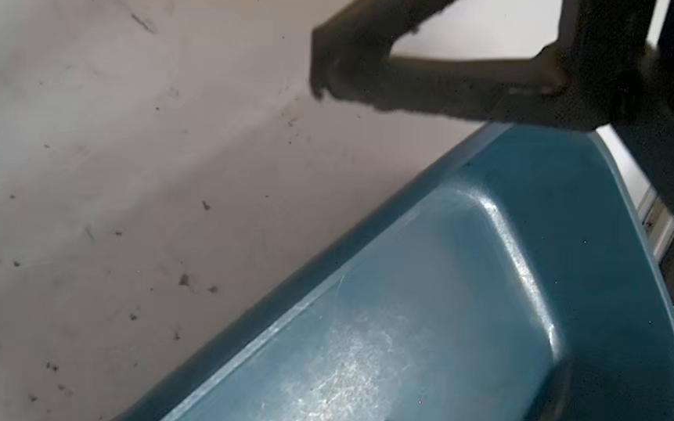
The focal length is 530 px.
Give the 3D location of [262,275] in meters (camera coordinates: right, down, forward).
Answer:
(-0.026, 0.023, 0.199)

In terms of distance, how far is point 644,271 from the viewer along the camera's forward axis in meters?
0.219

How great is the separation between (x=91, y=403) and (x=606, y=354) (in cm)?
22.4

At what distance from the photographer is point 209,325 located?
18.7 centimetres

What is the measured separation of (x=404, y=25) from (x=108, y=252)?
116 mm

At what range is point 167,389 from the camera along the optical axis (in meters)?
0.119

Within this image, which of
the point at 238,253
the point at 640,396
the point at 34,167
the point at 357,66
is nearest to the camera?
the point at 357,66

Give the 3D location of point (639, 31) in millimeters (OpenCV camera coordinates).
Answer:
(72, -40, 121)

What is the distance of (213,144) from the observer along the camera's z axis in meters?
0.197

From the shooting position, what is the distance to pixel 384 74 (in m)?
0.118

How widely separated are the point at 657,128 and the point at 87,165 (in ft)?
0.530

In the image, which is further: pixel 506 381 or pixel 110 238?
pixel 506 381

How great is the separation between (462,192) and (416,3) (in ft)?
0.478

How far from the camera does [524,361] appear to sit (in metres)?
0.252

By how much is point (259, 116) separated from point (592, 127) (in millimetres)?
119

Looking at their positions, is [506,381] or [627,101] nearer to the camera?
[627,101]

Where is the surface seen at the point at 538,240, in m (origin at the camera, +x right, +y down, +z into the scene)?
(0.099, 0.014, 0.246)

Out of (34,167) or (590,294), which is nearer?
(34,167)

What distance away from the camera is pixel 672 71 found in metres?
0.118

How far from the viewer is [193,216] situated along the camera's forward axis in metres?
0.190

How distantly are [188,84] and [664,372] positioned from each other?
23.2 centimetres

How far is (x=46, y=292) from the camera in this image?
0.168 metres

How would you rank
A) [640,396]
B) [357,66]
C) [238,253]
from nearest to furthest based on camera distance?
[357,66]
[238,253]
[640,396]
